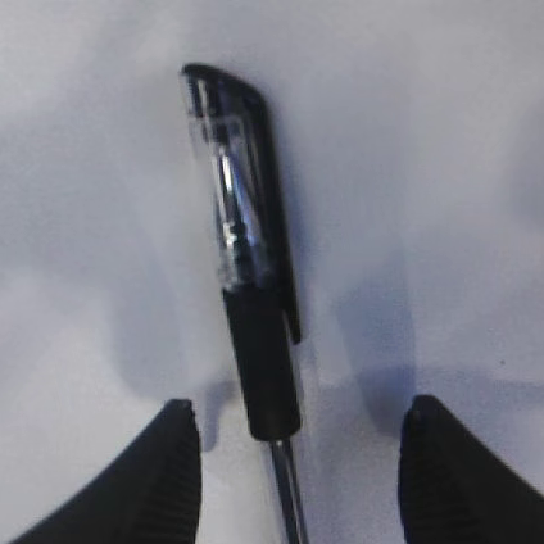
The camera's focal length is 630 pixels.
am I lined up on the pen at pixel column 255, row 322 to within 3.5 centimetres
A) No
B) Yes
=> B
